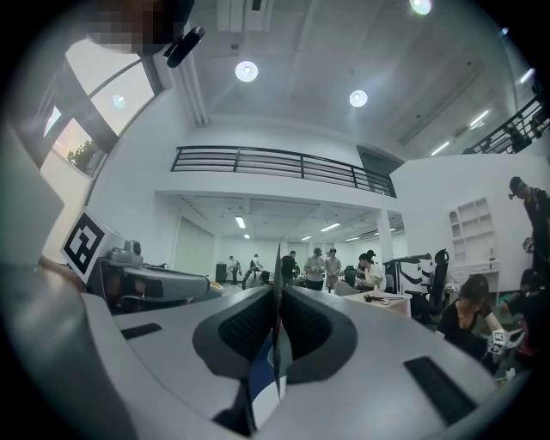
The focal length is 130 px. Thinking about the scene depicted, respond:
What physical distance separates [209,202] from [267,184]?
208.9 cm

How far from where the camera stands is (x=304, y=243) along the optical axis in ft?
28.830

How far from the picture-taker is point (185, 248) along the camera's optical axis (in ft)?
13.268

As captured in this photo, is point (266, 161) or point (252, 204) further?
point (252, 204)

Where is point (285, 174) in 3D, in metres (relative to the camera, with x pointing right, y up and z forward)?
(0.241, 1.272, 3.215)

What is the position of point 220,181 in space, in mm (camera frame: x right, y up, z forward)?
(-1209, 907, 2625)

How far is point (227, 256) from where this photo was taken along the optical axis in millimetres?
7253

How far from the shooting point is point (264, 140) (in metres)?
3.557

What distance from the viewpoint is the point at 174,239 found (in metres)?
3.342

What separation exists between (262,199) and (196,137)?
3.003 meters

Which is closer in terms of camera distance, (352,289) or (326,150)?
(352,289)

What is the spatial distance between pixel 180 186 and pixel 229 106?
304.3cm

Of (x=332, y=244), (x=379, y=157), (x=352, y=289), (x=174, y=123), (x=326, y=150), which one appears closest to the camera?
(x=352, y=289)

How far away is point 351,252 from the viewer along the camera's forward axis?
332.02 inches

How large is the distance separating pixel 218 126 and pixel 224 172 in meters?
2.307

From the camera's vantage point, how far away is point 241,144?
3.407 m

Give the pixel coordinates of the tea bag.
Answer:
(278, 263)

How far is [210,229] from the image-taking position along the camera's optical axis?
607.9 cm
